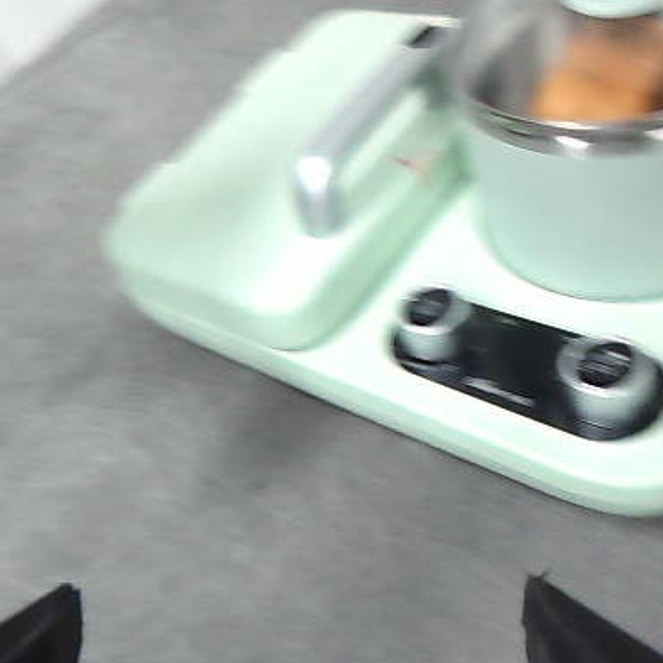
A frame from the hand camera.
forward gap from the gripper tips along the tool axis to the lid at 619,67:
26.8 centimeters
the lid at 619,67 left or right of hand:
Right
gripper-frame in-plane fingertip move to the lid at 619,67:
Right: 13.4 centimeters, then up: 8.5 centimeters
